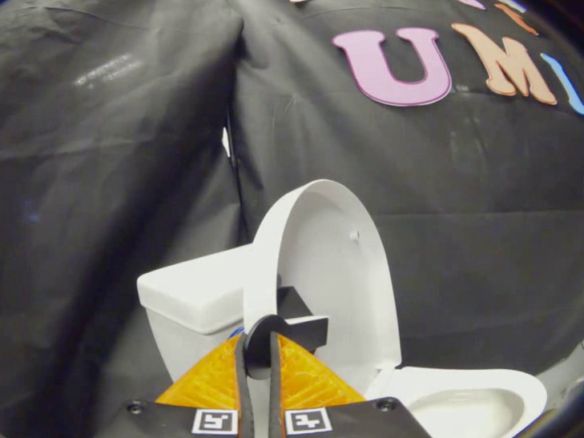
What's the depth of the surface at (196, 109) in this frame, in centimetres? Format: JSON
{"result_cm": 51.6}
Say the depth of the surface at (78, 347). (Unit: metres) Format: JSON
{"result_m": 0.244}
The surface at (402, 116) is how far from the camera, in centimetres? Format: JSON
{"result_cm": 57.0}
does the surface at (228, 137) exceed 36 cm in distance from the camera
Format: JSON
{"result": true}
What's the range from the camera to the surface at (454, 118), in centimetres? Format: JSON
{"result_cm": 52.3}
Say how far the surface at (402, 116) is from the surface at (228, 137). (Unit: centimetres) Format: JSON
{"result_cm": 45.3}
